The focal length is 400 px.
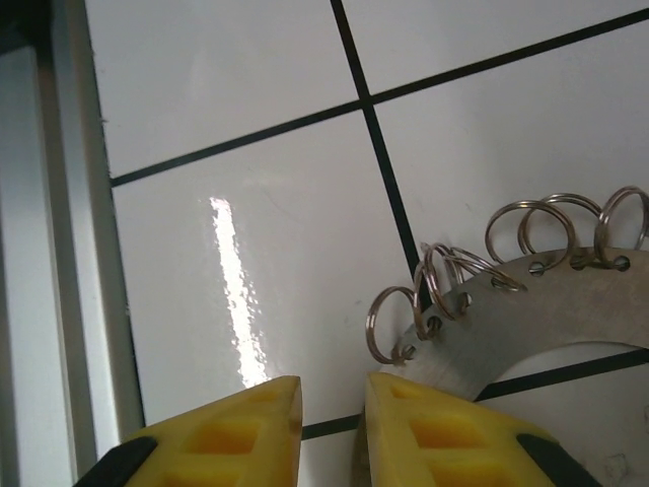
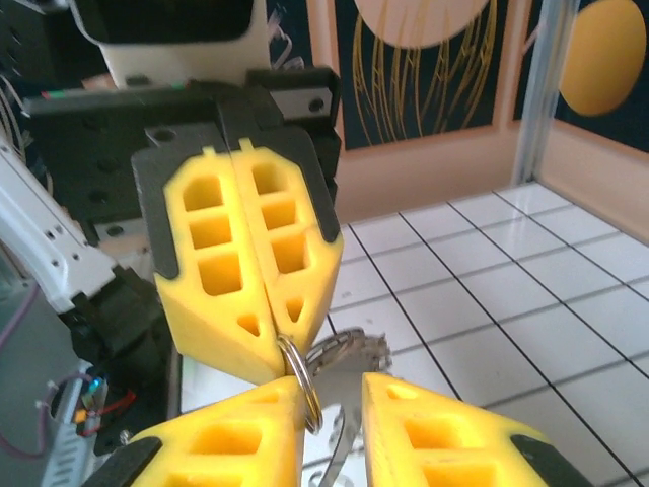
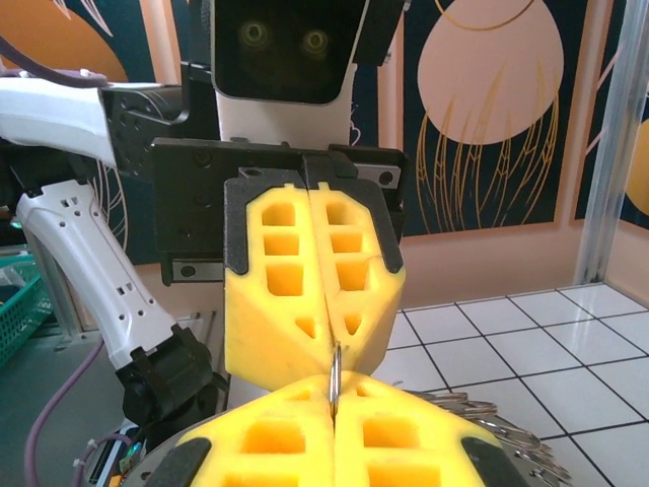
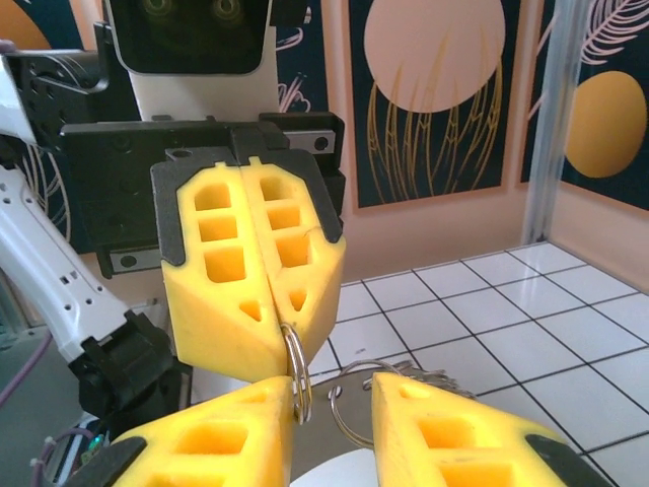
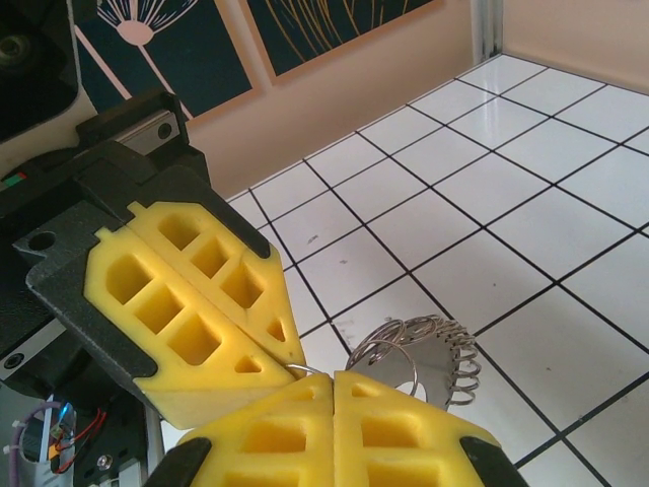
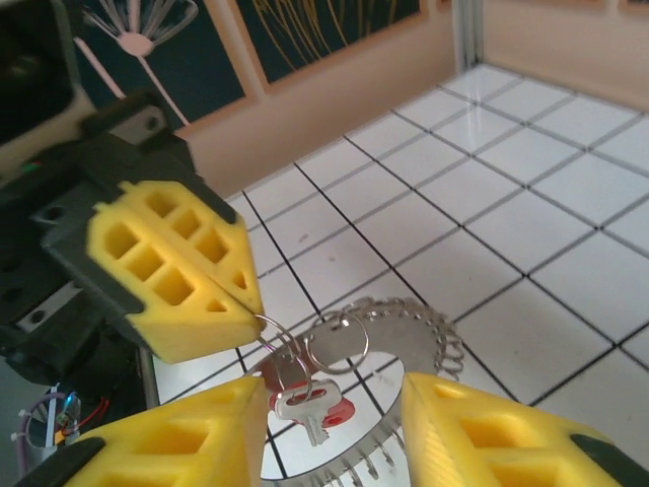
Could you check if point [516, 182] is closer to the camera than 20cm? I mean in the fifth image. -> no
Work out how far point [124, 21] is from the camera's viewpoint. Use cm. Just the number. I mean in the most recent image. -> 54.2
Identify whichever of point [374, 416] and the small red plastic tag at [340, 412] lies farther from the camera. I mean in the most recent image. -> point [374, 416]
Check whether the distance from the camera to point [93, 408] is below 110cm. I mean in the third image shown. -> yes
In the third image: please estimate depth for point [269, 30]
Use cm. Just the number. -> 11.9
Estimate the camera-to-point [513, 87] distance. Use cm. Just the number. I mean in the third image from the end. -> 74.1
